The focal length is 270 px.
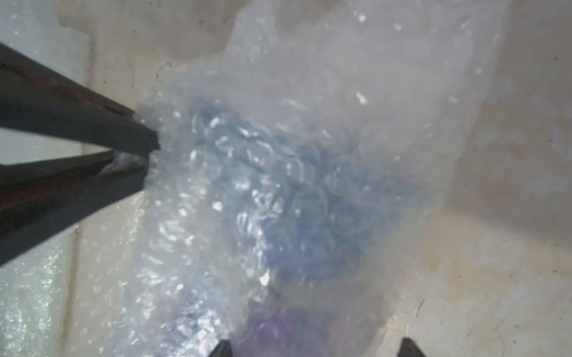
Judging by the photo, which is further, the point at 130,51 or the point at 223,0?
the point at 130,51

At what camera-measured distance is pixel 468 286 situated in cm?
13.5

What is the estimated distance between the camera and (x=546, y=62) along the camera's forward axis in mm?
112

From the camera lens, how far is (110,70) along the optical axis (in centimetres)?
23.0

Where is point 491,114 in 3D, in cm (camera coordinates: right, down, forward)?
(10.2, -3.0, 12.3)

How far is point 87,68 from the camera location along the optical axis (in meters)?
0.240

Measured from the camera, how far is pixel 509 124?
120 millimetres

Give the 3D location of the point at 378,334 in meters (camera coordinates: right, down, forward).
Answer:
(0.059, 0.091, 0.160)

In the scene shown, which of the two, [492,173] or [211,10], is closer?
[492,173]

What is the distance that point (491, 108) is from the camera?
12.3 centimetres

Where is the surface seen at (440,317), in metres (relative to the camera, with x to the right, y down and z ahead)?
(0.089, 0.075, 0.144)

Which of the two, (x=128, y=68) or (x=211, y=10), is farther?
(x=128, y=68)

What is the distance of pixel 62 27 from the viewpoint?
247 millimetres

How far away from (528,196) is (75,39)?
331 millimetres

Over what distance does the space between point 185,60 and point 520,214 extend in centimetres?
22.2

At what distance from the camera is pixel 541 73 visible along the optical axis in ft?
0.372

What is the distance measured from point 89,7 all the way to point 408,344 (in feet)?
0.975

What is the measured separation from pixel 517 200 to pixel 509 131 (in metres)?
0.033

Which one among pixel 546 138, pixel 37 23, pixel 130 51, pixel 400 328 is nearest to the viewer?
pixel 546 138

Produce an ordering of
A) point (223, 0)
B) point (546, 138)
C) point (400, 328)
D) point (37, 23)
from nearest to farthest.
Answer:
point (546, 138)
point (400, 328)
point (223, 0)
point (37, 23)

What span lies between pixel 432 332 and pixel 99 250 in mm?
280

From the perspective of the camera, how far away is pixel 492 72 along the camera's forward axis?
121mm

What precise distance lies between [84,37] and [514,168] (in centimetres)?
31.1
